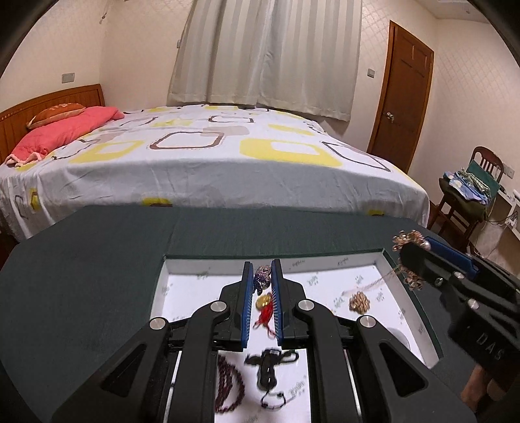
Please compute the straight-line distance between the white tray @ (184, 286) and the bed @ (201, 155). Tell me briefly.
Close to 0.306 m.
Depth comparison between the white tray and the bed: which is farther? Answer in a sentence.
The farther one is the bed.
